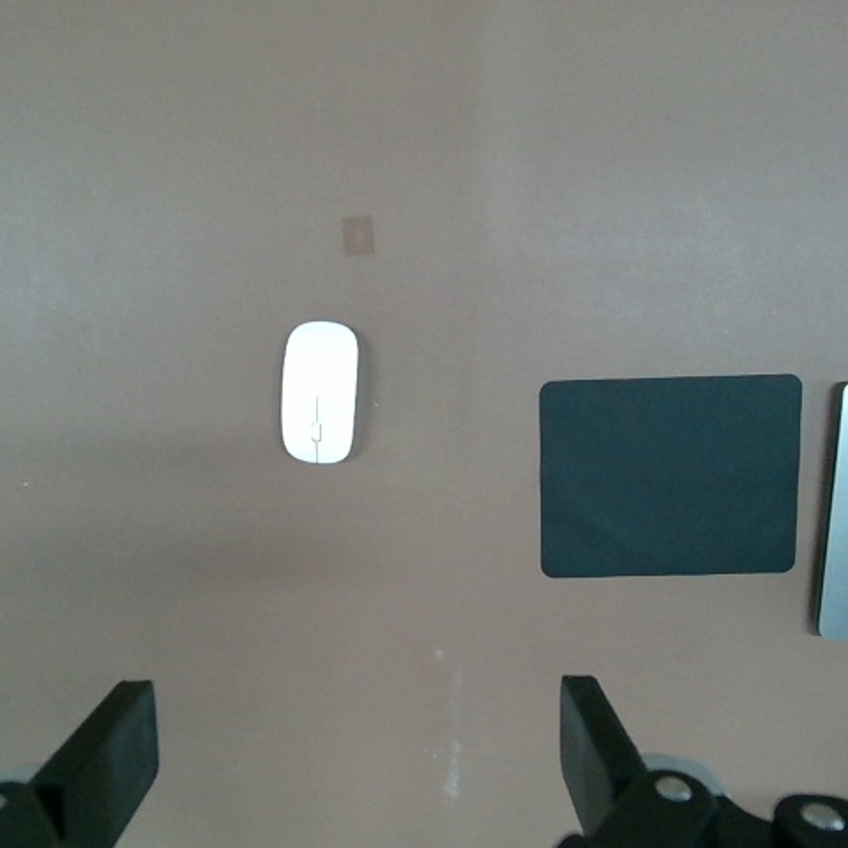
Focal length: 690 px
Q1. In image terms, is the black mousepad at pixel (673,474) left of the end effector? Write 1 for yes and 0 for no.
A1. 0

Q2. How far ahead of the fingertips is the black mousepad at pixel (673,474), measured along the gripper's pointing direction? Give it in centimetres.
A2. 38.8 centimetres

